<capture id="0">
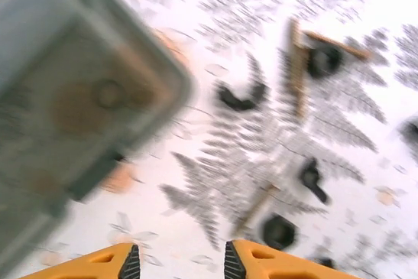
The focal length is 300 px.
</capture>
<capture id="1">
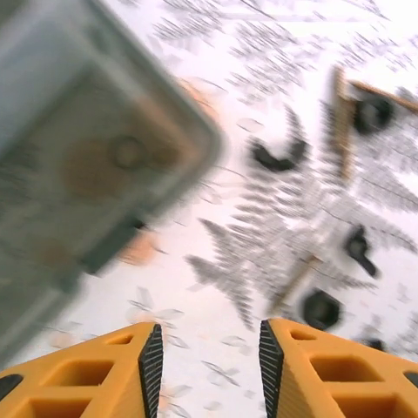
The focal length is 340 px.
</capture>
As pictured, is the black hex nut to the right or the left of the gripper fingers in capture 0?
right
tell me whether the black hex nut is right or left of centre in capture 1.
right
